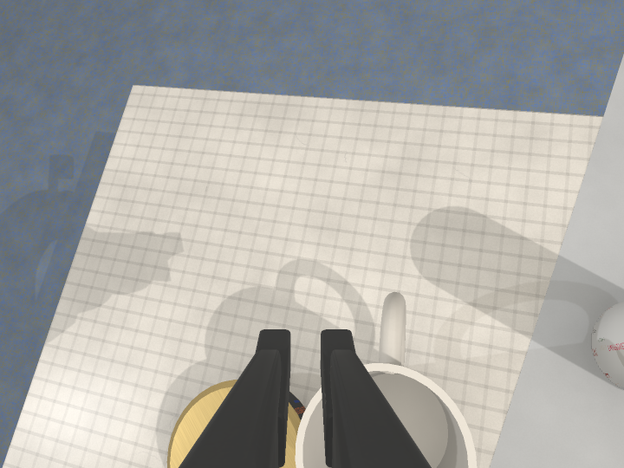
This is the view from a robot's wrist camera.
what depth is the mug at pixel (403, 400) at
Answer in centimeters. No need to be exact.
28 cm.
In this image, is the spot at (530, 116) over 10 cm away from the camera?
Yes.
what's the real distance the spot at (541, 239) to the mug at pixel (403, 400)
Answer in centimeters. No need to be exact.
13 cm.
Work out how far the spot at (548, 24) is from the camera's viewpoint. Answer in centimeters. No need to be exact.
102 cm.
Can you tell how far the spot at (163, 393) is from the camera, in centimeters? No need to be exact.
32 cm.
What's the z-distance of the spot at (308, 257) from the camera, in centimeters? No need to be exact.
32 cm.
